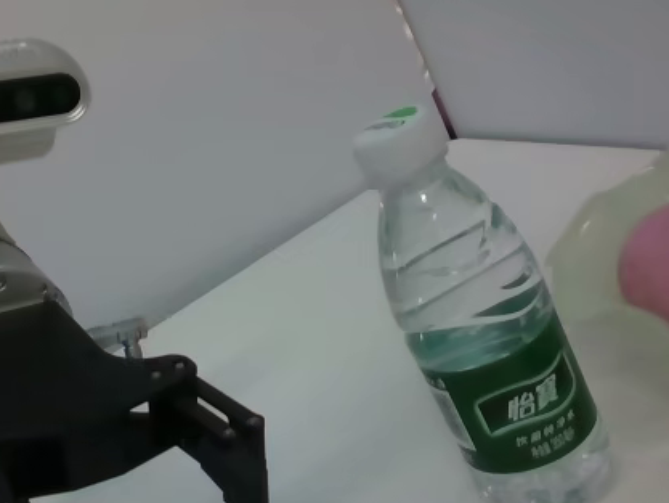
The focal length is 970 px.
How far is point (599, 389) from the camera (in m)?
0.473
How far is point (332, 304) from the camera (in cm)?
71.9
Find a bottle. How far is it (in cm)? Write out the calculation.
Position in the image: (488, 346)
Endpoints: (406, 346), (545, 282)
Size in the image = √((545 − 406)² + (346 − 282)²) = 153 px
Actual size ≈ 5.9 cm
Depth = focal length × actual size ÷ size in the image = 970 × 5.9 ÷ 153 = 37.4 cm
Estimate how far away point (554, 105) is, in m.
0.763
